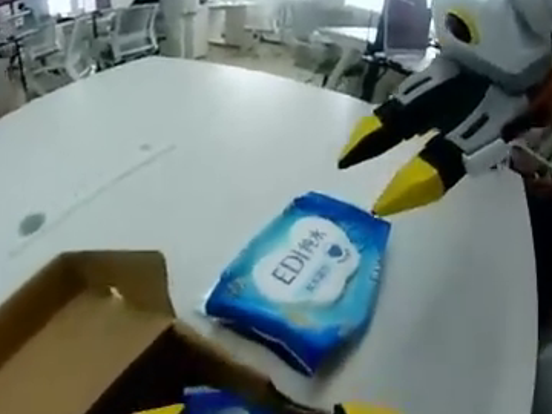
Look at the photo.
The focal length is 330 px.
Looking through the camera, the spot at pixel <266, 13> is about 160.2 in away.
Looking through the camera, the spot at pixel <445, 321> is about 11.0 in away.
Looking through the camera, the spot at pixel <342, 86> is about 91.0 in away.
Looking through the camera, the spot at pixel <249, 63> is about 151.6 in away.
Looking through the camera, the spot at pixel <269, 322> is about 8.6 in away.
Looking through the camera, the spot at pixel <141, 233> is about 13.0 in away.
